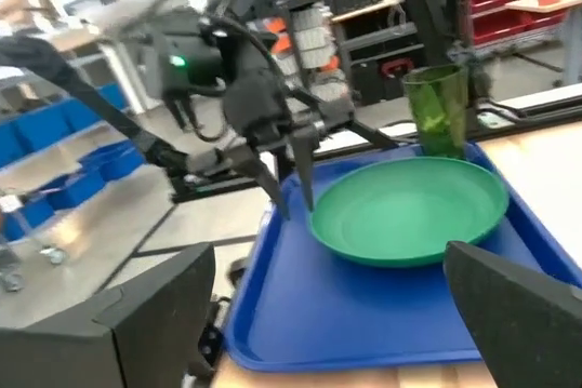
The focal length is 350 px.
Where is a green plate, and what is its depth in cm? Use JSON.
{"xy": [414, 203], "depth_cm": 49.7}
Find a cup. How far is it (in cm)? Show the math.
Position in the image: (436, 84)
Edge pixels: (412, 111), (465, 111)
Apparent span = 465 - 412 = 53 px
Actual span: about 7.7 cm
Depth = focal length * actual span / apparent span = 350 * 7.7 / 53 = 50.8 cm
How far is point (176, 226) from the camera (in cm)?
291.9
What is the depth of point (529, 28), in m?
3.652
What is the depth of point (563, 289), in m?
0.072
